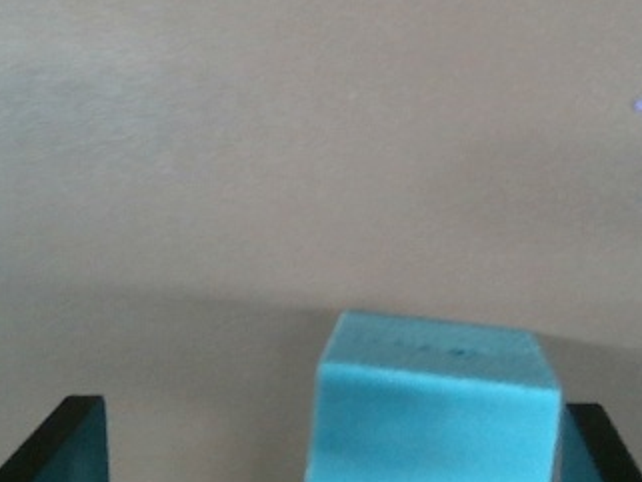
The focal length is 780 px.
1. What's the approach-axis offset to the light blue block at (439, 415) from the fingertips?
Approximately 2.6 cm
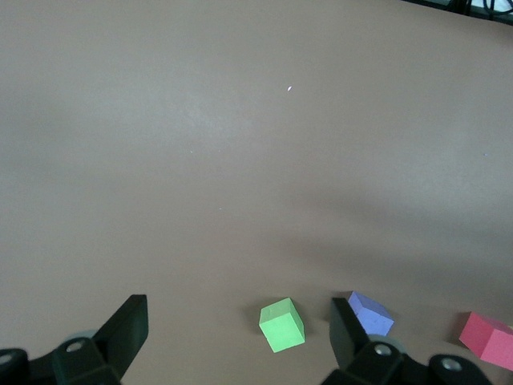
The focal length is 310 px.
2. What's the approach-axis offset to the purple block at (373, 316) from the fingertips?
Approximately 34.6 cm
